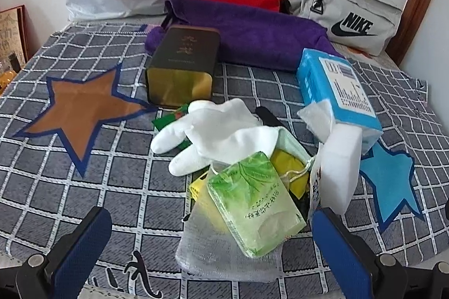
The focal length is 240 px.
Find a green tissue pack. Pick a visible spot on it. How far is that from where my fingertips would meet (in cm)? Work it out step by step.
Where the fingertips would meet: pixel (211, 203), depth: about 13.1 cm
Green tissue pack: pixel (257, 201), depth: about 17.6 cm
Forward = object depth - fingertip depth = 17.6 - 13.1 = 4.5 cm
Right of the fingertips: about 3.4 cm
Down from the fingertips: about 1.1 cm
Straight-line distance = sqrt(forward^2 + right^2 + down^2) = sqrt(4.5^2 + 3.4^2 + 1.1^2) = 5.7 cm
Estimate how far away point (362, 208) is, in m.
0.237
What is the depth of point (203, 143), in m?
0.214
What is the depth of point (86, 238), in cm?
8.1
